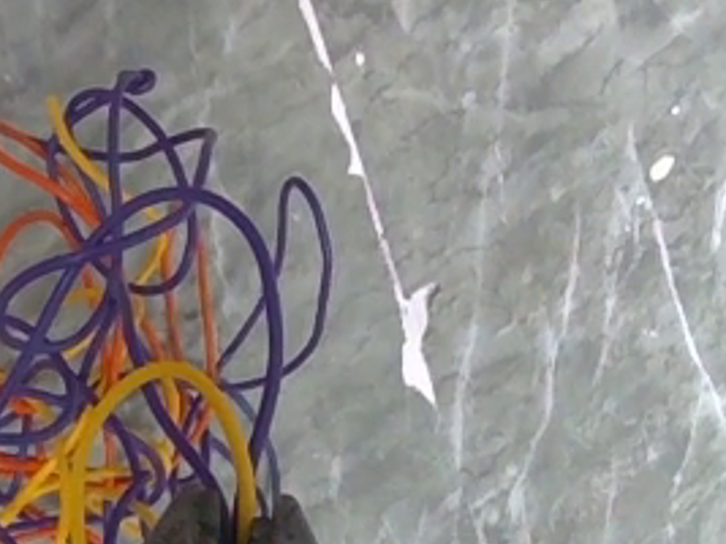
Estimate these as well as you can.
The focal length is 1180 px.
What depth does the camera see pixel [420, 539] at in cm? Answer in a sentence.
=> The depth is 31.6 centimeters.
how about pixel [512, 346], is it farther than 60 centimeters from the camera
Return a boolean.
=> False
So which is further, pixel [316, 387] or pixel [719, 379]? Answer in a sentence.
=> Pixel [719, 379] is more distant.
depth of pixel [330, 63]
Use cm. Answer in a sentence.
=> I'd say 27.6 centimeters.
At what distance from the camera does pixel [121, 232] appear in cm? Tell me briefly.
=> Approximately 24.9 centimeters.
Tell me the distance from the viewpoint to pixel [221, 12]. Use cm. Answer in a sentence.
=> That's 26.2 centimeters.
